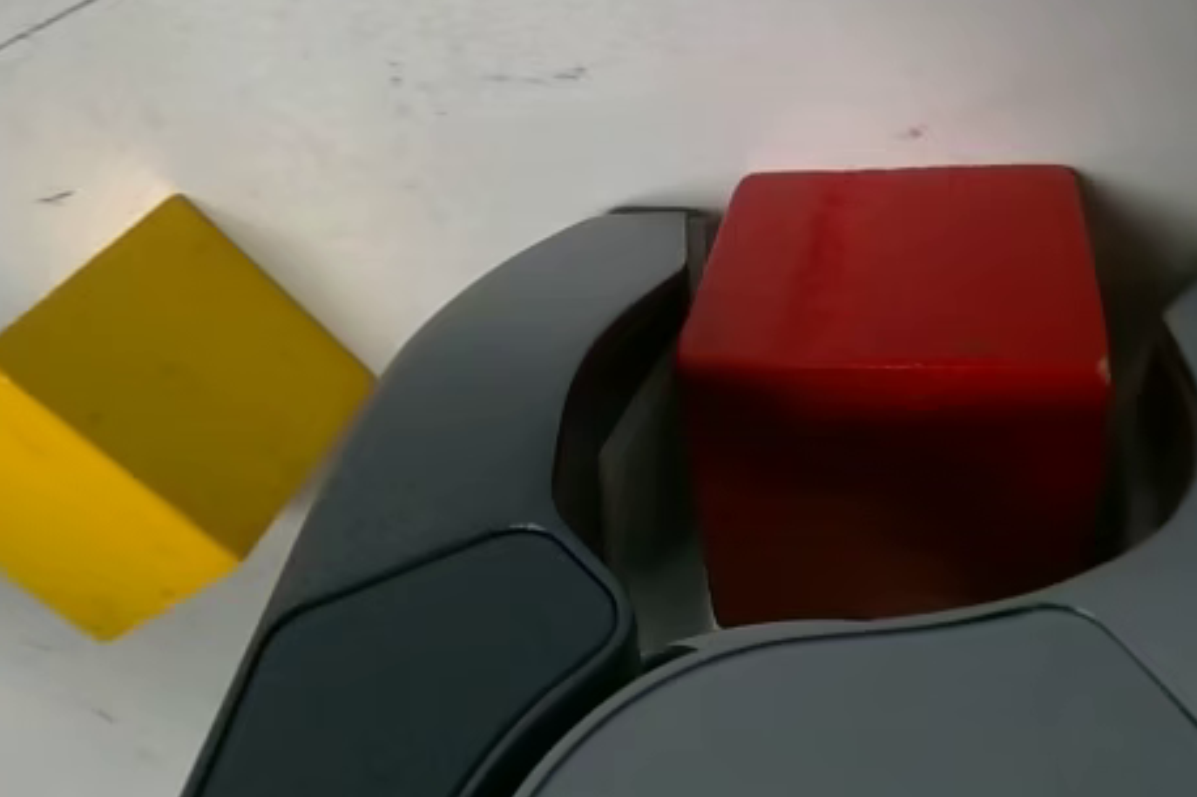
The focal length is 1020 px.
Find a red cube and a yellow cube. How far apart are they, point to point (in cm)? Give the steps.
Red cube: at (895, 377), depth ~ 9.4 cm
Yellow cube: at (129, 437), depth ~ 13.1 cm
Difference across the image ~ 9.1 cm
Depth difference = 13.1 - 9.4 = 3.7 cm
Straight-line distance = sqrt(difference across the image**2 + depth difference**2) = sqrt(9.1**2 + 3.7**2) = 9.8 cm
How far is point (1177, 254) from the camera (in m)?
0.12
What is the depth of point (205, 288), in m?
0.14
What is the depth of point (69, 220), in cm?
15.5
